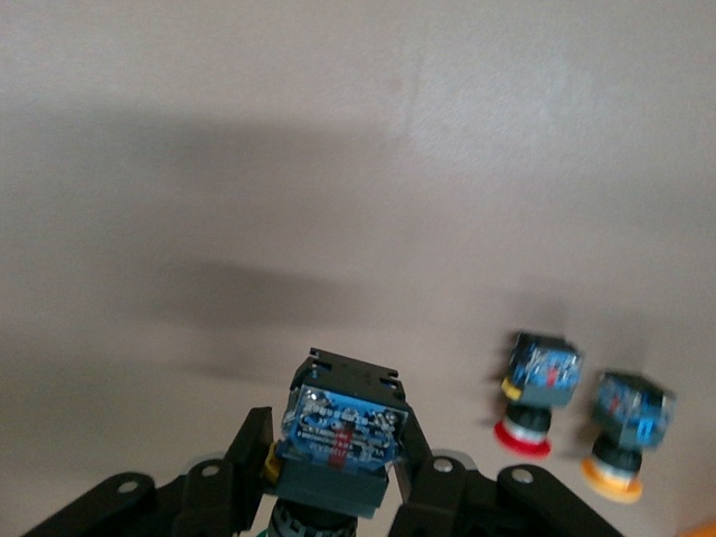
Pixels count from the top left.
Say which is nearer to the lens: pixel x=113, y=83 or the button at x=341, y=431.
The button at x=341, y=431, it seems.

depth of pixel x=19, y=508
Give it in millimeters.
It's roughly 327 millimeters from the lens.

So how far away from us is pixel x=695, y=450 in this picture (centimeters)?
Its depth is about 31.9 centimeters.

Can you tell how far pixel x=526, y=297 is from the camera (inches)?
I'd estimate 10.9 inches.

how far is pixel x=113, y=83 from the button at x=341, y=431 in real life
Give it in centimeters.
approx 22.7 centimeters

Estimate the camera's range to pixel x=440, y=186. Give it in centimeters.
Maybe 25.5 centimeters.

